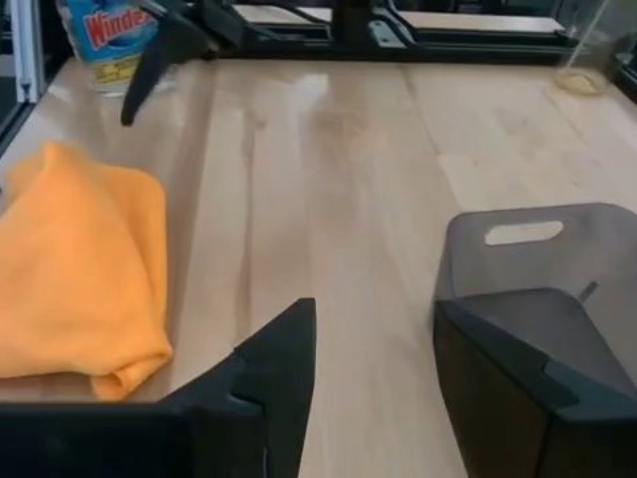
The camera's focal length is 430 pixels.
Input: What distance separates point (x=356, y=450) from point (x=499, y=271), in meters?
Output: 0.158 m
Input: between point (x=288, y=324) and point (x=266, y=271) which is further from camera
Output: point (x=266, y=271)
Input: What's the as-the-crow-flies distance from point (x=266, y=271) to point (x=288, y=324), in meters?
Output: 0.244 m
